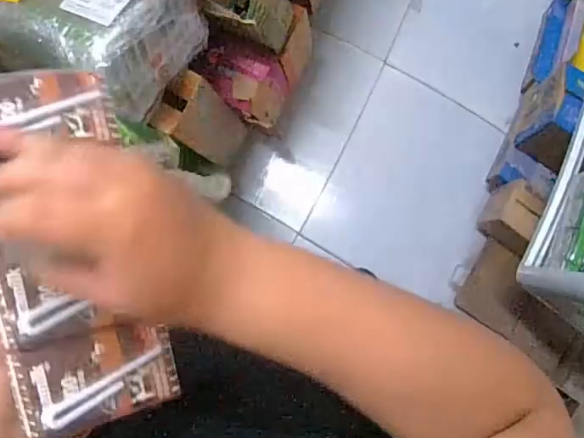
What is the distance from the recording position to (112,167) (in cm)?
21.2

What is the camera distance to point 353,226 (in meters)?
1.427

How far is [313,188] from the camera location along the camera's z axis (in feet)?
4.717

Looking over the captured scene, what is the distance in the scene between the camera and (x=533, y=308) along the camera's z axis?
127.4 cm

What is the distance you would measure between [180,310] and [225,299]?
0.083 feet

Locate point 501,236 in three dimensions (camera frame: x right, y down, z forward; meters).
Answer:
(0.480, 0.033, 1.107)

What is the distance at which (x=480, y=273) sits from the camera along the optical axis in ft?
4.376

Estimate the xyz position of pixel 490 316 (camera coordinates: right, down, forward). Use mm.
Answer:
(547, 239, 1309)

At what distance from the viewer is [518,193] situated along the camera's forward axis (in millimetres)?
1064

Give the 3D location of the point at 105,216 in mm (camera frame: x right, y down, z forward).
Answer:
(-75, -1, 201)

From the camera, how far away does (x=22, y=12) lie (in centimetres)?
68.6

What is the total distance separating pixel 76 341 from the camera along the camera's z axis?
0.243 metres

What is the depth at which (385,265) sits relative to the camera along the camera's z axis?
1.394 metres
